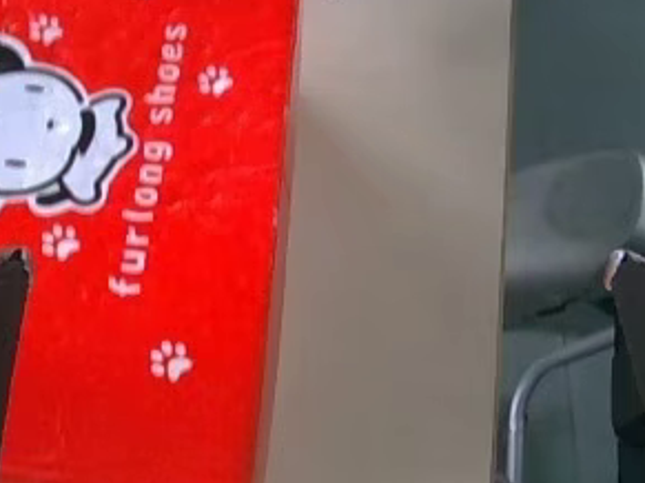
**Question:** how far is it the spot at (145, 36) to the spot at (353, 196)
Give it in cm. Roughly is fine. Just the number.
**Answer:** 10

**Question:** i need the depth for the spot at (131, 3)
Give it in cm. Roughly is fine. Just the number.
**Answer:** 27

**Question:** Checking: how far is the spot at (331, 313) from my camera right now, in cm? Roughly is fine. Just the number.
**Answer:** 31

